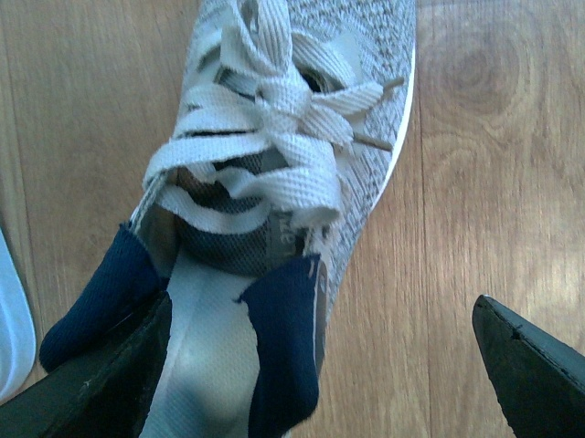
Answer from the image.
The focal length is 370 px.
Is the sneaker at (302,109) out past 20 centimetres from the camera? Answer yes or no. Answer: no
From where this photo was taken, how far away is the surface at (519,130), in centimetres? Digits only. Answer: 17.9
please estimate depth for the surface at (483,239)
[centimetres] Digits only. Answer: 18.4
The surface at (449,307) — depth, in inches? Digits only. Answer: 7.4
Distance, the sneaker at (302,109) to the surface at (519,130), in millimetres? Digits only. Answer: 145
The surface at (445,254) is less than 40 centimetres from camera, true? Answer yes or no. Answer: yes
